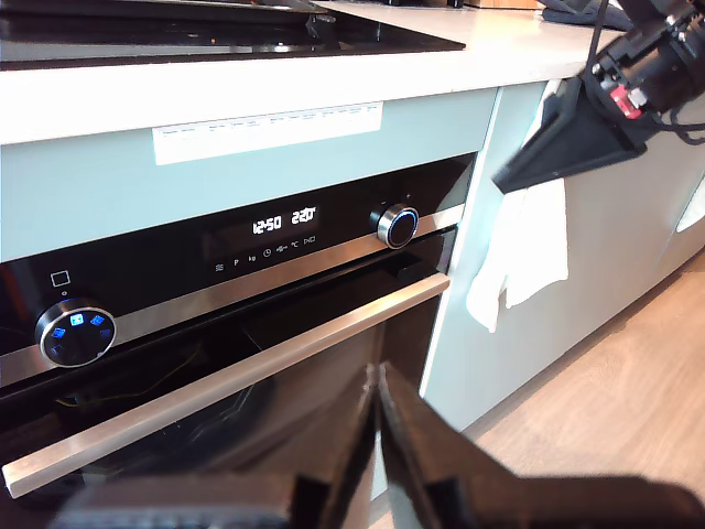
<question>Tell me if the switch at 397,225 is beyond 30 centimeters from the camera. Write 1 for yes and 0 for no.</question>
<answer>1</answer>
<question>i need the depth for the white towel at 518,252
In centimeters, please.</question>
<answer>about 69.0 centimeters</answer>
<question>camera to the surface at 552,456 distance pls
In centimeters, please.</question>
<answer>about 117.3 centimeters</answer>
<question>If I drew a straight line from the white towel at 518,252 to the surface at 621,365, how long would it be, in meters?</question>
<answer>about 1.003 meters</answer>
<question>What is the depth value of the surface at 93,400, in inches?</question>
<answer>about 15.7 inches</answer>
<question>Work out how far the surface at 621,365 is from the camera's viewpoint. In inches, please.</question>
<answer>about 58.2 inches</answer>
